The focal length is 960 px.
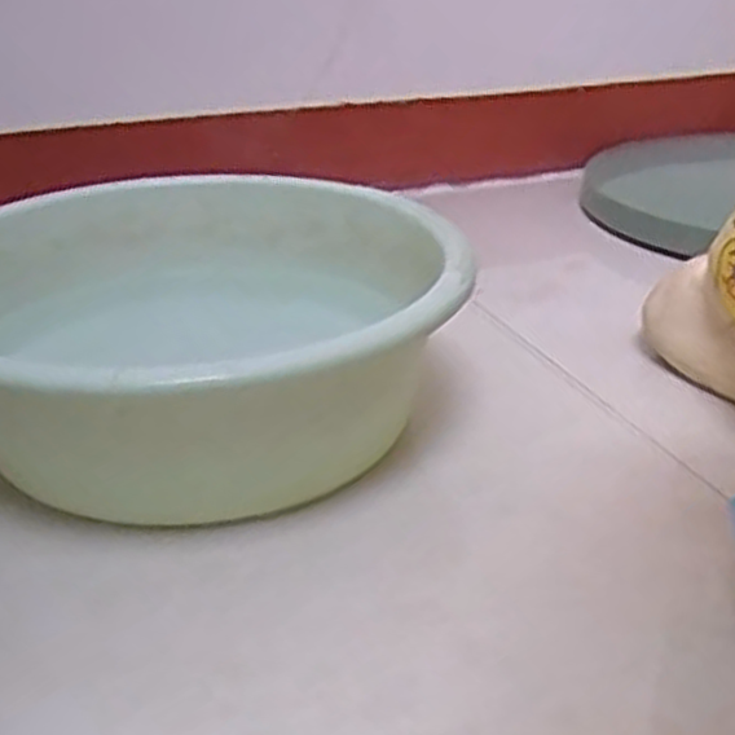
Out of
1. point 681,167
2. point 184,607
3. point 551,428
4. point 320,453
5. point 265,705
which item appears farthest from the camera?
point 681,167

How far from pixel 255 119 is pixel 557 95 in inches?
14.09

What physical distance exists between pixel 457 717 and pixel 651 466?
0.768 feet

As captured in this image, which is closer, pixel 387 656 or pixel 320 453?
pixel 387 656

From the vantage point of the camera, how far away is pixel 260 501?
53.0 centimetres

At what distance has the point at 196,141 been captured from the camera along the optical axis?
968 millimetres

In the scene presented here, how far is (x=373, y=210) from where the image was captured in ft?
2.309

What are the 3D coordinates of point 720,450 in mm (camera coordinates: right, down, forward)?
(223, 53, 598)

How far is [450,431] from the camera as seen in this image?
61.2cm

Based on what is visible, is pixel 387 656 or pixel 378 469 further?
pixel 378 469

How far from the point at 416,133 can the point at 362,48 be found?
13.2 cm

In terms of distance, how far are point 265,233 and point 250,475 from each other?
0.879ft

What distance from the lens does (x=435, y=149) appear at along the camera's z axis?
1065 millimetres

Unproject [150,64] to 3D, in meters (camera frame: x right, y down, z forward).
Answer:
(-0.240, -0.335, 1.113)

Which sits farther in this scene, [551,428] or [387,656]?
[551,428]

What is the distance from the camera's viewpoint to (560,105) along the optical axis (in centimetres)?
111.4

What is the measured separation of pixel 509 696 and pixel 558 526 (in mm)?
133

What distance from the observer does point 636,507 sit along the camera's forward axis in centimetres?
53.2

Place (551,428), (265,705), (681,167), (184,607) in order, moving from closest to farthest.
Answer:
(265,705), (184,607), (551,428), (681,167)

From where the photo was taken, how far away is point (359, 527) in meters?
0.530

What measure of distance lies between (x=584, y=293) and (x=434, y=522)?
360mm

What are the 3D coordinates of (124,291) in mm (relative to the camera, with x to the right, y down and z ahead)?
(-174, -53, 706)

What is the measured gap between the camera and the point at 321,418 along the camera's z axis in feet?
1.656
